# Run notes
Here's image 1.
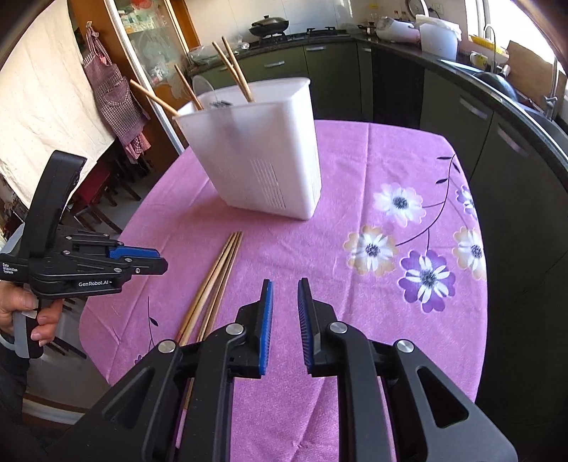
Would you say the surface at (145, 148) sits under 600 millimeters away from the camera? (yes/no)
no

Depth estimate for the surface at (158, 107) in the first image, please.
943 millimeters

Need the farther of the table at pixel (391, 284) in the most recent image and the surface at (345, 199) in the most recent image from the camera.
the surface at (345, 199) in the most recent image

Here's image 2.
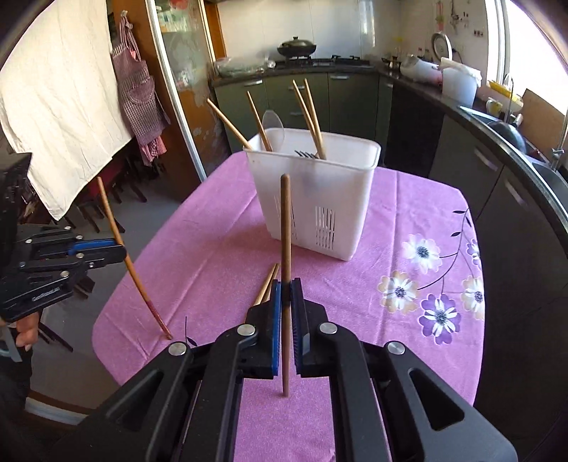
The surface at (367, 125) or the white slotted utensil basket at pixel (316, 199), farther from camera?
the surface at (367, 125)

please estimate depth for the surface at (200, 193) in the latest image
452 millimeters

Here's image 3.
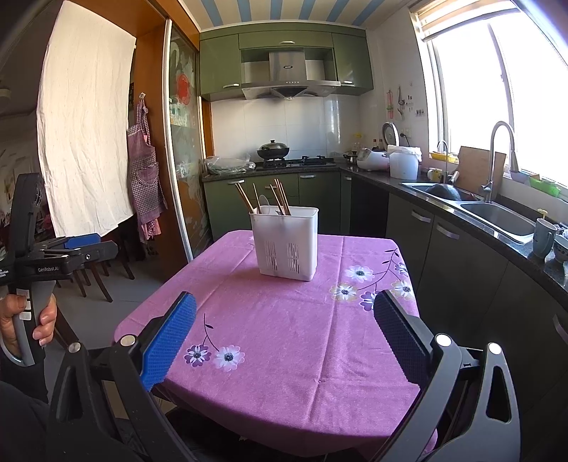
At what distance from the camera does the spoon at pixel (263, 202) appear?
507 millimeters

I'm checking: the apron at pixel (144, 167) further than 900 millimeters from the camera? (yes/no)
yes

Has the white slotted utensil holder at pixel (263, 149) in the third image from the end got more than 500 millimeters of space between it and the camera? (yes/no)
no

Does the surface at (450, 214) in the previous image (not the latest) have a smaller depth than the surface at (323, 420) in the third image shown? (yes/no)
no

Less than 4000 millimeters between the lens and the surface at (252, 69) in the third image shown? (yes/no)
yes

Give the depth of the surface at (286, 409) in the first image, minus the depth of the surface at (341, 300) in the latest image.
-266 millimeters

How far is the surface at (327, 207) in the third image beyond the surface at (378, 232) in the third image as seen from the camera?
748 millimeters

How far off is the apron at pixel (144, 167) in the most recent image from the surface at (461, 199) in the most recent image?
1908 millimeters

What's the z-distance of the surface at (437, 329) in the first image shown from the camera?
162 millimeters

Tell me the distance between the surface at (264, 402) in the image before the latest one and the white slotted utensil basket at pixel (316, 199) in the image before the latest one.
233 millimeters

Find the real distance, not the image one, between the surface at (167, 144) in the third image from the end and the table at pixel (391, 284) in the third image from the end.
1423 millimeters

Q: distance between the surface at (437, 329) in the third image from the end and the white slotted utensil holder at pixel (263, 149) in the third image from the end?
246 millimeters

